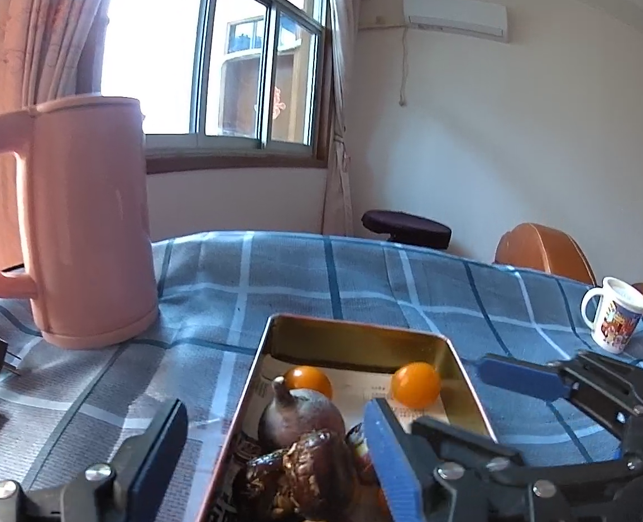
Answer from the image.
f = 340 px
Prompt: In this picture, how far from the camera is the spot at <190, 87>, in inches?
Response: 50.1

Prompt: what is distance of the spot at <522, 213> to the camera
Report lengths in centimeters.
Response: 220.7

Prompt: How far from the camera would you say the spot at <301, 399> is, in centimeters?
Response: 17.3

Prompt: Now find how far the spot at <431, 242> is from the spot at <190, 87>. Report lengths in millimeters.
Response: 1610

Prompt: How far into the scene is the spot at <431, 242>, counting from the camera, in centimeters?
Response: 209.1

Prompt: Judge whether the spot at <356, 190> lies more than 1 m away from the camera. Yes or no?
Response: yes

